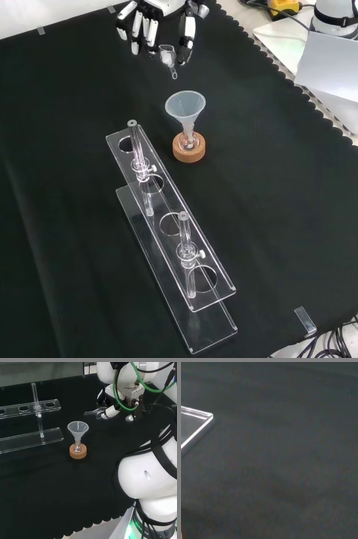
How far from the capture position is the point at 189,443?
39.5cm

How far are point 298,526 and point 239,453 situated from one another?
123 mm

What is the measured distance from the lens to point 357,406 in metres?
0.472

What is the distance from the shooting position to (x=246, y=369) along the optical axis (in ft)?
1.857

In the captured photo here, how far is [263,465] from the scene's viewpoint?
36.6cm

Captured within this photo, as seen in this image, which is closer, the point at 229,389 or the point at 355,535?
the point at 355,535

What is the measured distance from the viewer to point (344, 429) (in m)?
0.426

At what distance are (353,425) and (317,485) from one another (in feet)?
0.426

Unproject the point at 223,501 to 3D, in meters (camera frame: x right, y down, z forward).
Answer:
(-0.045, 0.050, 0.323)

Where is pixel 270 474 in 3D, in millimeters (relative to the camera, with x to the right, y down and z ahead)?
(1, 26, 355)

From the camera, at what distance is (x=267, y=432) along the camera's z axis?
419 mm

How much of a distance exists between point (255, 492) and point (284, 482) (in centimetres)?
3.4

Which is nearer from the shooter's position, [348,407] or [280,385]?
[348,407]

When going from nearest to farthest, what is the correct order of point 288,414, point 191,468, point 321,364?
1. point 191,468
2. point 288,414
3. point 321,364

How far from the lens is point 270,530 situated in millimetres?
295

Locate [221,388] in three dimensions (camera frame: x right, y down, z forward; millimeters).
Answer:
(-75, -97, 512)

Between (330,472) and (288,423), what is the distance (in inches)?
4.18

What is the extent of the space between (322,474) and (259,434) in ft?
0.334

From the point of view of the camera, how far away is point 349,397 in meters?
0.493

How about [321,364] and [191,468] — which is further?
[321,364]

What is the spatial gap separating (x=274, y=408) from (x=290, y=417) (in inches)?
1.23

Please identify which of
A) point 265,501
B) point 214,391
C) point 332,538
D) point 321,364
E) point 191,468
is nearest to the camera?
point 332,538

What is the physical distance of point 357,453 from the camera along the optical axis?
387 mm
